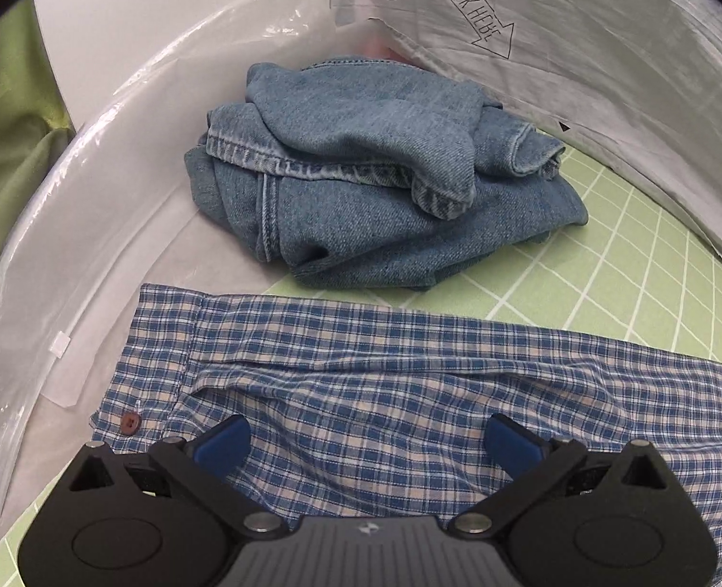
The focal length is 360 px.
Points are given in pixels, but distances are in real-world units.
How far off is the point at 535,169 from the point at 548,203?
23 millimetres

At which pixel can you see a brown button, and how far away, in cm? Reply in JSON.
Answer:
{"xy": [129, 421], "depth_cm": 13.6}

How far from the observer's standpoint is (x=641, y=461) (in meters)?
0.065

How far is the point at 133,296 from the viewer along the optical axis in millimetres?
195

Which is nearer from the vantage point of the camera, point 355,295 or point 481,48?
point 355,295

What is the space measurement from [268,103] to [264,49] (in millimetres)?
120

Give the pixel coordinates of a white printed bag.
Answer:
(582,58)

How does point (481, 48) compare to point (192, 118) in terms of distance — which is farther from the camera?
point (481, 48)

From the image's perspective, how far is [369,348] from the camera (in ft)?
0.551

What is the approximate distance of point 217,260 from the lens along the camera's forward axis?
8.29 inches

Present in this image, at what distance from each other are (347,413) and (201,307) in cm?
10.1

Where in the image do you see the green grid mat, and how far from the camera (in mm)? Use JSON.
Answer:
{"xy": [630, 253], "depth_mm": 215}

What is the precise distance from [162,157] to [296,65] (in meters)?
0.176

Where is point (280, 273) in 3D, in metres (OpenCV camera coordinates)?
(-0.046, -0.012, 0.202)

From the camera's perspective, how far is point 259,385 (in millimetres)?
143

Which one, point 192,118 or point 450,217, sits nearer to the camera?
point 450,217

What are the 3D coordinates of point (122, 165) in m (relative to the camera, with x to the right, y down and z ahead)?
(-0.175, -0.100, 0.209)

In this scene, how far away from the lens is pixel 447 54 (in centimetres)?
37.1

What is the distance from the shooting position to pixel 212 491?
0.064 metres

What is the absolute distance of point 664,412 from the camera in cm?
13.7
